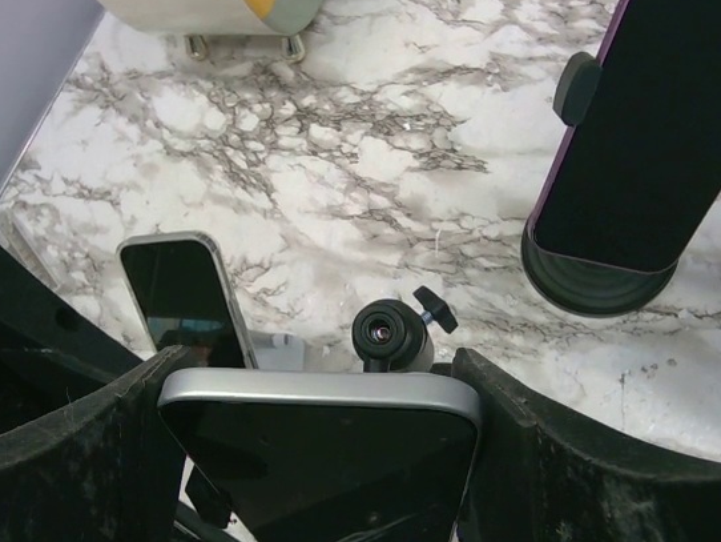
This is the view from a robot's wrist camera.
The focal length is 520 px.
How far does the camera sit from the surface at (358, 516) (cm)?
15.1 centimeters.

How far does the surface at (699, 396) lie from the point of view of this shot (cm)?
It's about 36.8 centimeters away.

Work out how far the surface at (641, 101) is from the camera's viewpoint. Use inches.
The surface at (641, 101) sits about 8.3 inches away.

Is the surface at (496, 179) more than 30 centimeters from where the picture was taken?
Yes

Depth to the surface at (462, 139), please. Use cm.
Roughly 47.9 centimeters from the viewpoint.

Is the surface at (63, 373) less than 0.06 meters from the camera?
No

